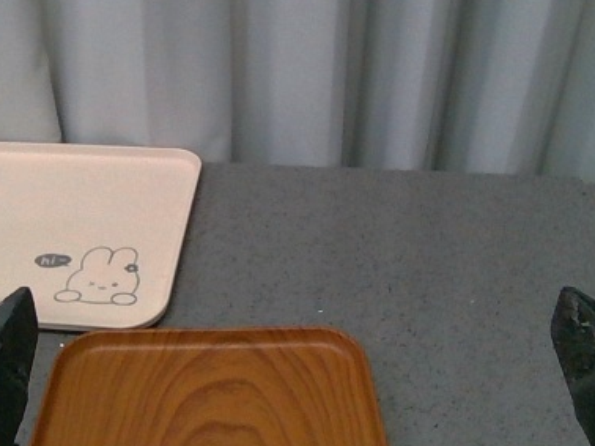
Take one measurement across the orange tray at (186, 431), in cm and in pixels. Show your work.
Actual size: about 22.0 cm
Edges: (35, 430), (383, 430)
Size in the image = 383 - 35 = 348 px
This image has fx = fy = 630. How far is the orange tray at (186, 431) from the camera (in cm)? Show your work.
Depth = focal length * actual size / size in the image = 630 * 22.0 / 348 = 39.8 cm
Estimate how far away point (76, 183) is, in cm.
66.0
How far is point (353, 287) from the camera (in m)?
0.52
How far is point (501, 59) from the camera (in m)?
0.63
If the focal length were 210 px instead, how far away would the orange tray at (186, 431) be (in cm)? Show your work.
Depth = focal length * actual size / size in the image = 210 * 22.0 / 348 = 13.3 cm
